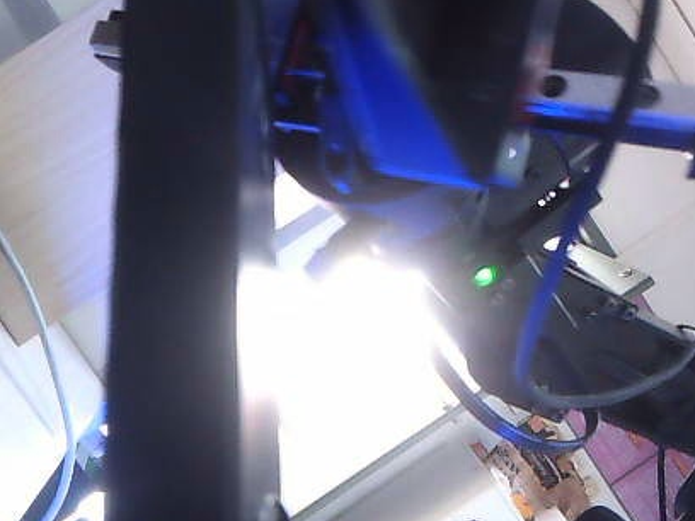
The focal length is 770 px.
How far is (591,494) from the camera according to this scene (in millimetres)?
3032

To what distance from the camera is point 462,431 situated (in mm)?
2988

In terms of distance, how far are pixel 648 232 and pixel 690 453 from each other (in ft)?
9.932

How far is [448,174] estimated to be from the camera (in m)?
0.177

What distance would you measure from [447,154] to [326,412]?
284.5cm

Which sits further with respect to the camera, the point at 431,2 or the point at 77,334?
the point at 77,334

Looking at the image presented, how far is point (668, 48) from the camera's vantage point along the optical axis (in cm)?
315.9

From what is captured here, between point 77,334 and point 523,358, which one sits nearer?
point 523,358

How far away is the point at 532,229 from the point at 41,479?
1.311ft

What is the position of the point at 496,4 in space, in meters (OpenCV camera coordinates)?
(0.033, -0.057, 0.174)

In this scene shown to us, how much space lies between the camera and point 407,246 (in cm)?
27.1

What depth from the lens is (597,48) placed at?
272 millimetres

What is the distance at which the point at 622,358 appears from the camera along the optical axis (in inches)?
12.69

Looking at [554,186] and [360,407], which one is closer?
[554,186]

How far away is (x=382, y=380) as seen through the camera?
2982mm

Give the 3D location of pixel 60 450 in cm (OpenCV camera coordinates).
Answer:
(-21.8, 14.4, 58.2)

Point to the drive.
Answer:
(179, 229)

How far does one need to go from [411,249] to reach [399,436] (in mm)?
2826
